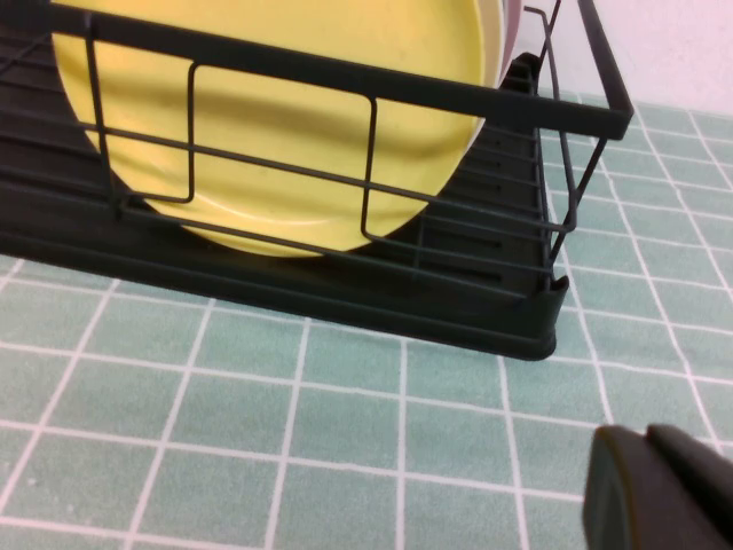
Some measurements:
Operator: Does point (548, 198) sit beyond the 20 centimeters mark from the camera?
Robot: yes
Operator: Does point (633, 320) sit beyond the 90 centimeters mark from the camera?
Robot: no
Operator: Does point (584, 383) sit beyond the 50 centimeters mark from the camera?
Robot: no
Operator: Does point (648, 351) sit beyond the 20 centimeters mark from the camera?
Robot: yes
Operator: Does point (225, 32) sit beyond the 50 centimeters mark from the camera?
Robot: no
